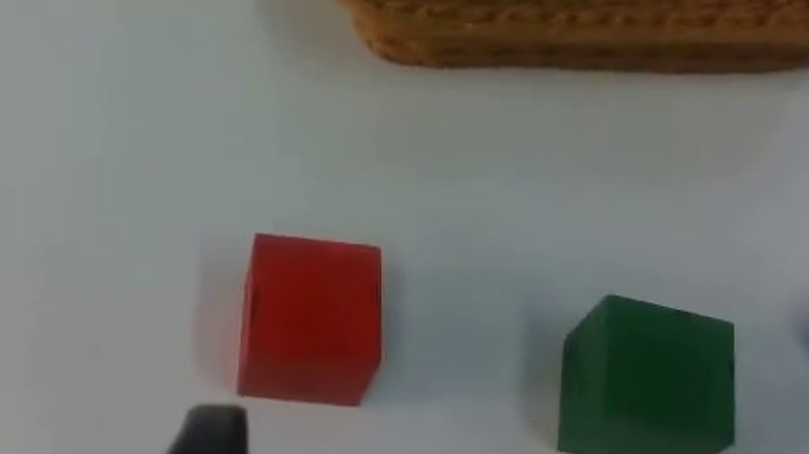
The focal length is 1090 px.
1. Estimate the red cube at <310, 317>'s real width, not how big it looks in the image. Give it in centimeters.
5.2 cm
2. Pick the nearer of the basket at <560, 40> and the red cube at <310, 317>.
The red cube
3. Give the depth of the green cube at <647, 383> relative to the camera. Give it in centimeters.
40.5 cm
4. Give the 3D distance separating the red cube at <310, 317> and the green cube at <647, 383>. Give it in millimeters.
126 mm
